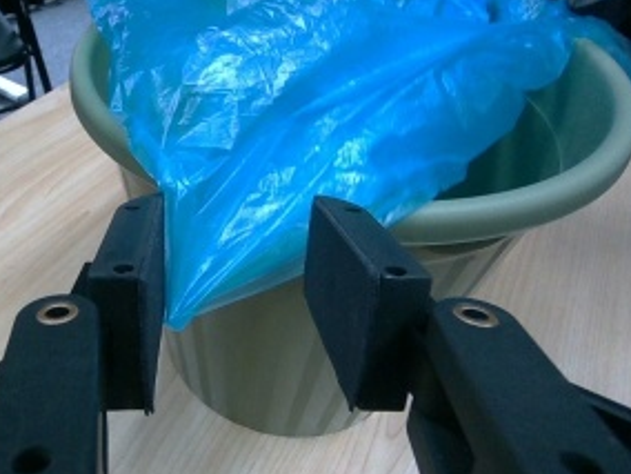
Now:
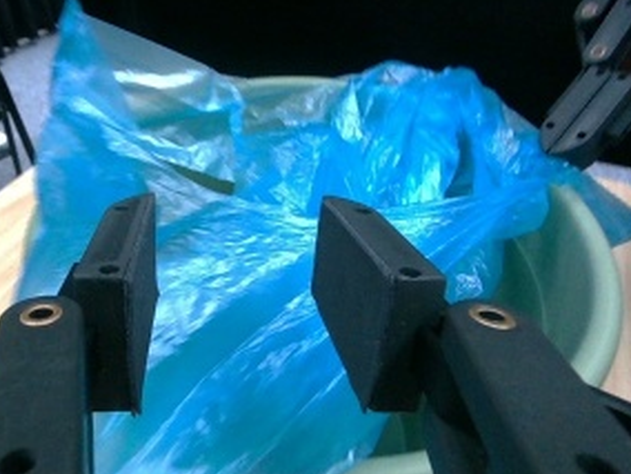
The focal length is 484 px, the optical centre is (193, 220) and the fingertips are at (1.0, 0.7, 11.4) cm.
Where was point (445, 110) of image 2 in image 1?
out of view
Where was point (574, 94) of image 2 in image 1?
out of view
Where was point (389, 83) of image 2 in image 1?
out of view
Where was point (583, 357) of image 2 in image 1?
[585, 165]
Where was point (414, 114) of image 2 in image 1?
out of view
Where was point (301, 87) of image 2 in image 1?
out of view
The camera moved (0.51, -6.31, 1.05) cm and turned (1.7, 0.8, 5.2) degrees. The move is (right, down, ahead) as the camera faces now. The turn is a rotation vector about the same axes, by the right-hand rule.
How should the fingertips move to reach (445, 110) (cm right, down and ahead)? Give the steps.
In image 1: out of view, so can't triangulate
Depth by eye ≈ 23.2 cm
Right of the camera = (x - centre x) · depth / focal length = (445 - 193) · 23.2 / 484 = 12.1 cm
Down from the camera = (y - centre y) · depth / focal length = (110 - 220) · 23.2 / 484 = -5.3 cm
From the fingertips = (right, down, depth) - fingertips = (12.1, -5.3, 23.2) - (1.0, 0.7, 11.4) = (11.1, -6.0, 11.8) cm
Between the fingers? no
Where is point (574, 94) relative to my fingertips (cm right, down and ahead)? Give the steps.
In image 1: out of view, so can't triangulate
Depth by eye ≈ 19.5 cm
Right of the camera ≈ 15.5 cm
Down from the camera ≈ -5.1 cm
From the fingertips = (right, down, depth) - fingertips = (15.5, -5.1, 19.5) - (1.0, 0.7, 11.4) = (14.5, -5.8, 8.1) cm
Between the fingers? no
